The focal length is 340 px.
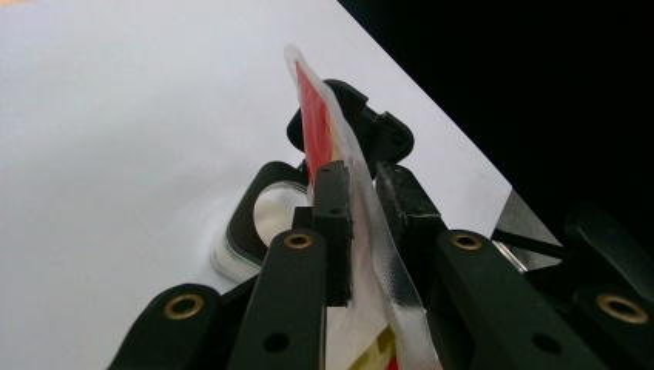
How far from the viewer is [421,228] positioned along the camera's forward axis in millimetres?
81

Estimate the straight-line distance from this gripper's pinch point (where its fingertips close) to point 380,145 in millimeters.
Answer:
100

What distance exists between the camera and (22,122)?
25.3 centimetres

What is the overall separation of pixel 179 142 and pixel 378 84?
0.277 metres

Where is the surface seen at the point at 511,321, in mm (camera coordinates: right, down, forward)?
(29, 21, 52)

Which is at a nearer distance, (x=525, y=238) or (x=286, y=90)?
(x=286, y=90)

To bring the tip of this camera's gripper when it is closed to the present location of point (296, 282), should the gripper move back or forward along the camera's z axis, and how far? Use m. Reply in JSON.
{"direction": "back", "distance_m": 0.050}

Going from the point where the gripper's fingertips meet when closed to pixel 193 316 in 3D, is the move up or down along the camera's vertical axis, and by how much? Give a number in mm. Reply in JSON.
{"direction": "down", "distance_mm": 20}

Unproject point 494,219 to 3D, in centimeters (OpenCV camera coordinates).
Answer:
(22.7, 4.7, 45.2)

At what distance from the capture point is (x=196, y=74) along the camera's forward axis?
0.340 m

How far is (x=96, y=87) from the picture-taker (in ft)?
0.949

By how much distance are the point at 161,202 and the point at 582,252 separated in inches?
18.52

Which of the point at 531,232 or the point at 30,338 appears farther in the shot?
the point at 531,232

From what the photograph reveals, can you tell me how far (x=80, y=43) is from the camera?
299mm

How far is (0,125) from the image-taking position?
0.810 ft

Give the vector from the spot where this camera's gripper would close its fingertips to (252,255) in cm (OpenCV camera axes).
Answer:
(-5.7, 4.2, 9.8)

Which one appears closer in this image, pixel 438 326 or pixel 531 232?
pixel 438 326

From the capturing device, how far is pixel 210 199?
0.295m

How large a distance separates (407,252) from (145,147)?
0.275 m

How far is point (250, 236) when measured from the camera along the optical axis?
8.38 inches

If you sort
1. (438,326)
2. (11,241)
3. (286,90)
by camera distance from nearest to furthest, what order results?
1. (438,326)
2. (11,241)
3. (286,90)

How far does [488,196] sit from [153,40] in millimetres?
450

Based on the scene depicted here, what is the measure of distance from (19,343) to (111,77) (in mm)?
215

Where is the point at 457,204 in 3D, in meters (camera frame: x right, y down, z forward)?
(0.168, 0.025, 0.433)

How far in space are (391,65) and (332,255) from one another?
0.461m

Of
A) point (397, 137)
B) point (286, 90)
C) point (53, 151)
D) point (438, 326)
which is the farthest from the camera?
point (286, 90)

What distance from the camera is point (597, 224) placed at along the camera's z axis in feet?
1.352
